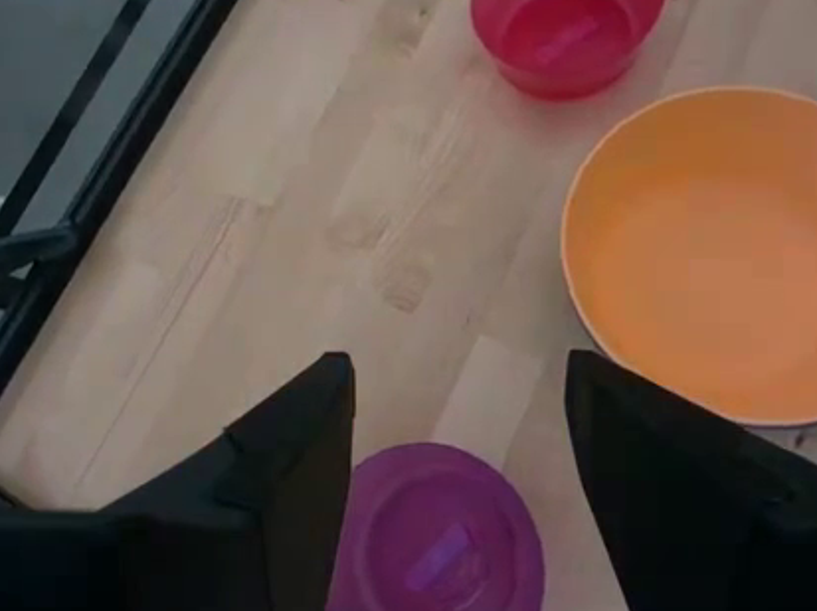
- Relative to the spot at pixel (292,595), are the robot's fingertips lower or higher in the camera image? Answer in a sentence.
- In the camera image, the robot's fingertips appear higher than the spot at pixel (292,595).
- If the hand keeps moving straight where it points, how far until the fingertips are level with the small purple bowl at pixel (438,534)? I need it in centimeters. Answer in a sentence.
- The remaining forward travel before the fingers are even with the small purple bowl at pixel (438,534) is 18.9 centimeters.
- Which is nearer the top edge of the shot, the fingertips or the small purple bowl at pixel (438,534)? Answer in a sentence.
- The fingertips are closer to the top edge than the small purple bowl at pixel (438,534).
